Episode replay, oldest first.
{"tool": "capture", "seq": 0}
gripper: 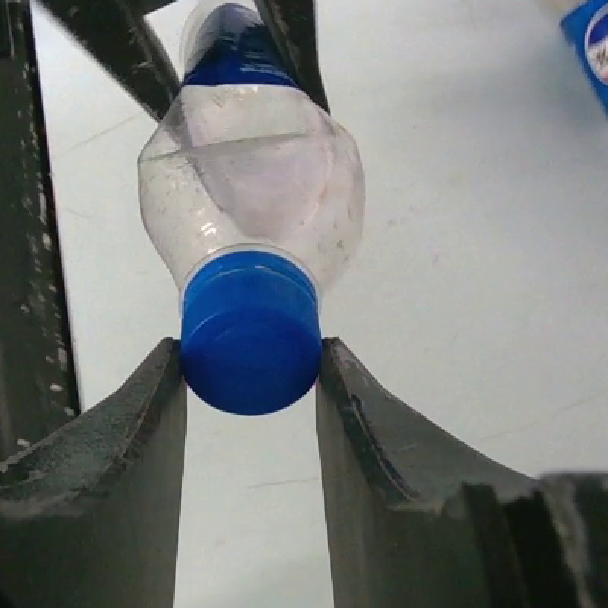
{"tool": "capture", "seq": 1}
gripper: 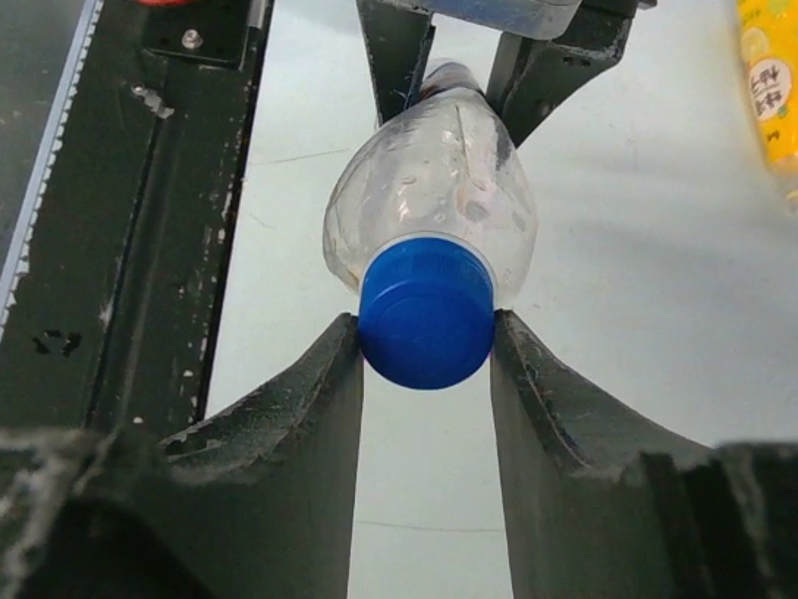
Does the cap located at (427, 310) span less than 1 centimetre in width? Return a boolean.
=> false
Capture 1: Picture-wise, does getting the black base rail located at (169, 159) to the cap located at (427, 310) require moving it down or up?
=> down
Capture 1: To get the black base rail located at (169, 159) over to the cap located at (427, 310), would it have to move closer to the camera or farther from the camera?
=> closer
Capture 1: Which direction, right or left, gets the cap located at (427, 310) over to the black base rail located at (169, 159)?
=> left
